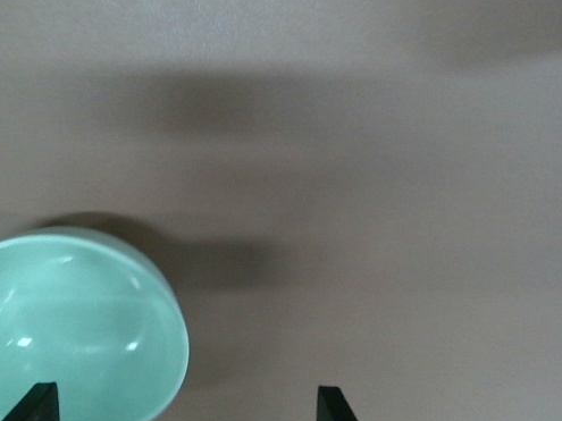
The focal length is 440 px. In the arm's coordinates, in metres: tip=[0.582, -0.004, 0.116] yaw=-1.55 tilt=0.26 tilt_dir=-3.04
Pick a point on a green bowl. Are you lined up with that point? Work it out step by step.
Green bowl: pixel (65, 306)
Going straight down, the gripper lands at: (197, 261)
Error right in the picture ≈ -0.084 m
Error up in the picture ≈ -0.027 m
Picture right, in the arm's axes = (cos(yaw), sin(yaw)) = (cos(-1.55), sin(-1.55)) = (0.021, -1.000)
Picture up, in the arm's axes = (-sin(yaw), cos(yaw)) = (1.000, 0.021)
Move = error right × picture right + error up × picture up = -0.084 × (0.021, -1.000) + (-0.027) × (1.000, 0.021) = (-0.029, 0.083) m
Goal = tip + move = (0.582, -0.004) + (-0.029, 0.083) = (0.553, 0.079) m
Length of the move = √((-0.029)² + 0.083²) = 0.088 m
Lined up (within 0.02 m)? 0.088 ≥ 0.02, so no
